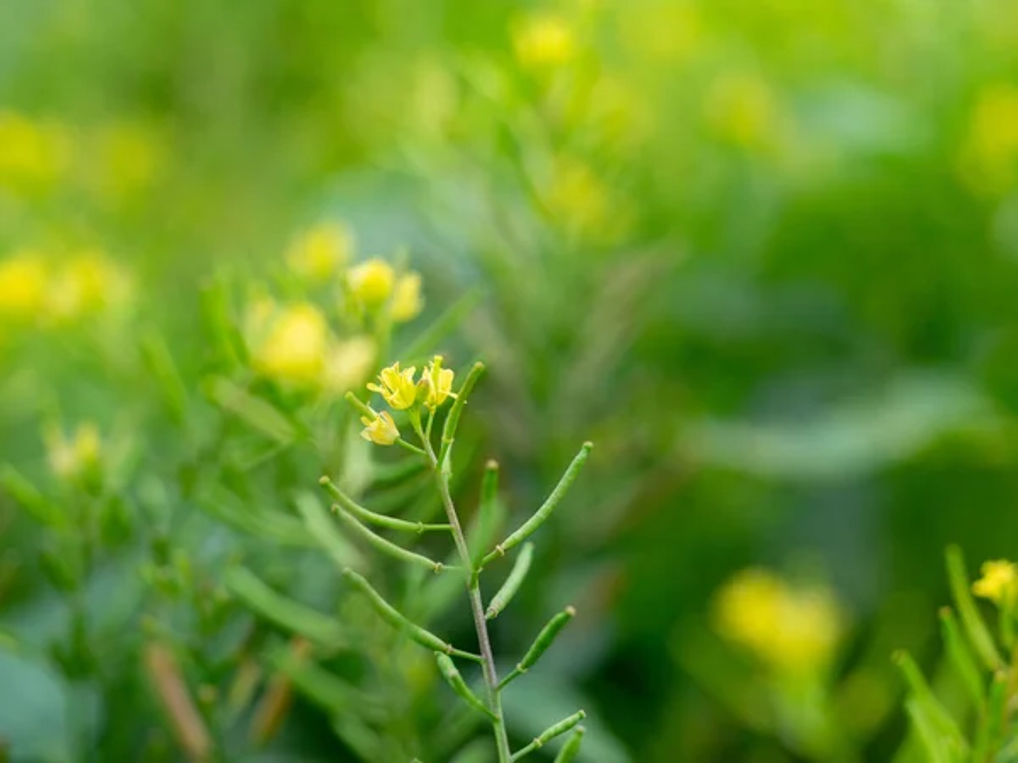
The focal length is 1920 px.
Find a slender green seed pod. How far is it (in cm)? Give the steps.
Position in the image: (402, 621)
Edges: (343, 575), (479, 662)
Span in the image = √((479 - 343)² + (662 - 575)²) = 161 px
Actual span ≈ 2.8 cm
Depth = focal length · actual span / span in the image = 1920 · 2.8 / 161 = 33.4 cm
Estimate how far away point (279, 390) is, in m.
0.390
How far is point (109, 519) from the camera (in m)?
0.410
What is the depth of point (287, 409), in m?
0.389
